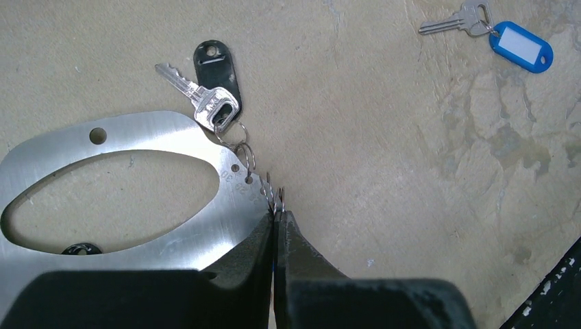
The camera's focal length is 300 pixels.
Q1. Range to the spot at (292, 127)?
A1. ~17.8 cm

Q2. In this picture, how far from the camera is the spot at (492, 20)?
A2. ~19.7 cm

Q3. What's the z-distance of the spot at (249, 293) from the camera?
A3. ~6.1 cm

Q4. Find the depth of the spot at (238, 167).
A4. ~17.1 cm

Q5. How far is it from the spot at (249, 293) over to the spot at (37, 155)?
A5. ~16.4 cm

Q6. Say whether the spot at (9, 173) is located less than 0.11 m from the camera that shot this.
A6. no

